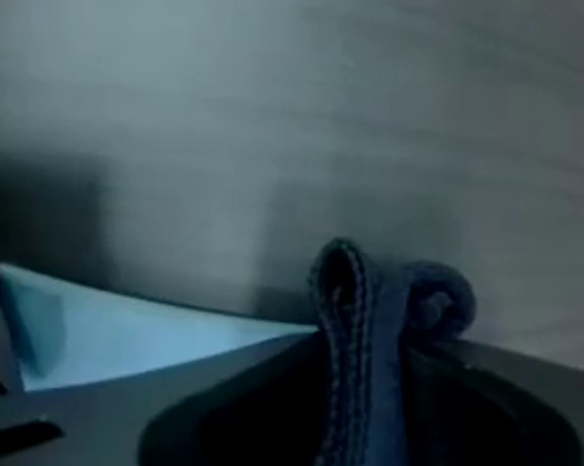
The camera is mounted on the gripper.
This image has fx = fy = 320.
the point at <184, 142> or the point at <407, 374> farther away = the point at <184, 142>
lens-to-point at <260, 159> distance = 0.147 m
the point at <563, 85> range from camera = 0.155 m
the point at <338, 209> depth from viewpoint = 0.148 m
range to the point at <566, 214> = 0.154 m
